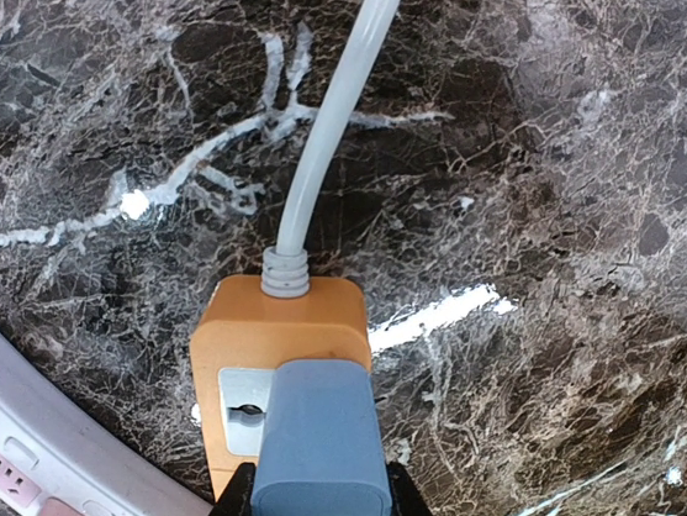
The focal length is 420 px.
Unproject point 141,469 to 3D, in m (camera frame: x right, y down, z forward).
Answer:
(-0.085, 0.090, 0.150)

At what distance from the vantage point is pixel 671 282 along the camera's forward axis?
0.14 metres

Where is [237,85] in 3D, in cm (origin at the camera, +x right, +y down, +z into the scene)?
(-3.0, -5.0, 11.2)

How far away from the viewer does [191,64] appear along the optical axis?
0.11 m

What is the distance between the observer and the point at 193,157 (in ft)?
0.39

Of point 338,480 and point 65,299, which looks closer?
point 338,480

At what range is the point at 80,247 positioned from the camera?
127 mm

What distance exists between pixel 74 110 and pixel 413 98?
106 mm

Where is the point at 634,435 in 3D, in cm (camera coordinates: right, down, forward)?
(14.7, 8.7, 16.5)

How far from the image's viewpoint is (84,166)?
0.12 m

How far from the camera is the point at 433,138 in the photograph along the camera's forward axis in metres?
0.12

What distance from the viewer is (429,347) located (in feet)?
0.47

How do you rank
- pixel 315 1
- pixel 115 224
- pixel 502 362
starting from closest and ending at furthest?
1. pixel 315 1
2. pixel 115 224
3. pixel 502 362

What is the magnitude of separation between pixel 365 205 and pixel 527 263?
2.28 inches

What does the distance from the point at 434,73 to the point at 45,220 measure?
138 millimetres

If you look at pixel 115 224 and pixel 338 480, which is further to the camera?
pixel 115 224

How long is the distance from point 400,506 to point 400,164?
90mm

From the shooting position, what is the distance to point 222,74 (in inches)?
4.36

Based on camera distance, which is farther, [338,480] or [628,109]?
[628,109]

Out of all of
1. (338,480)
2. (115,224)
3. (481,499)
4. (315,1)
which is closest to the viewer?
(338,480)

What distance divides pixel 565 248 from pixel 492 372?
52mm

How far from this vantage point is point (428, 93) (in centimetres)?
11.4

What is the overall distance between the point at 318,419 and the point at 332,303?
1.40 inches
